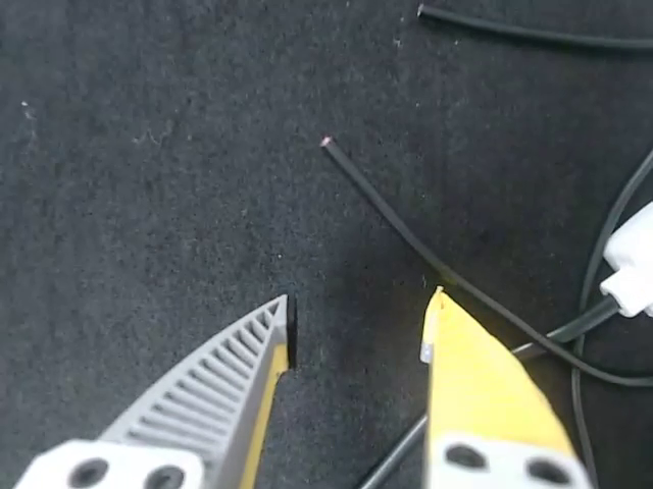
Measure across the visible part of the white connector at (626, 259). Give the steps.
Actual size ≈ 2.7 cm
Edge pixels: (626, 221), (626, 317)
Size in pixels = 317 − 221 = 96 px
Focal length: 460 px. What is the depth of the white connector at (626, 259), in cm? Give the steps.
Distance = focal length × actual size / size in pixels = 460 × 2.7 / 96 = 12.9 cm
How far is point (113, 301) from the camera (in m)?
0.15
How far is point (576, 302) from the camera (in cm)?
14.2
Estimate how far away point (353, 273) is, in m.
0.15
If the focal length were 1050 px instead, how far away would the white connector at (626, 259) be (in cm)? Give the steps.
Distance = focal length × actual size / size in pixels = 1050 × 2.7 / 96 = 29.5 cm
